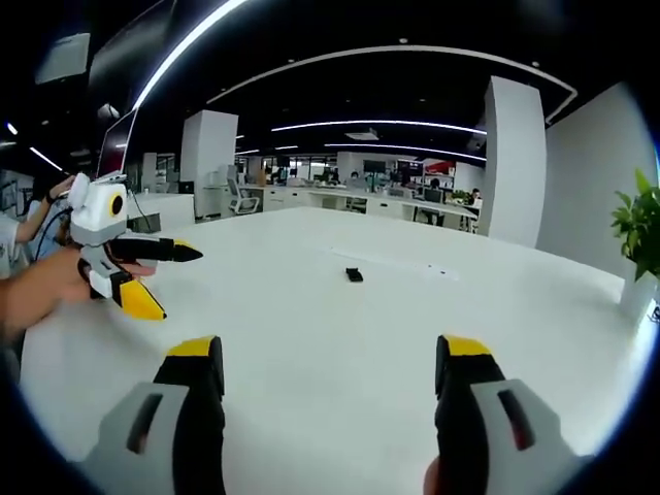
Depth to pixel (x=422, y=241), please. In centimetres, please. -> 63 cm
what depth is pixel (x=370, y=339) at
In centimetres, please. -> 20 cm
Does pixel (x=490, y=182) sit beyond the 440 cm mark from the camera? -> Nope
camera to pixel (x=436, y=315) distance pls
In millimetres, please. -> 247 mm
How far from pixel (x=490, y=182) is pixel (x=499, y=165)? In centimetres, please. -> 28 cm
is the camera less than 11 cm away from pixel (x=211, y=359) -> Yep
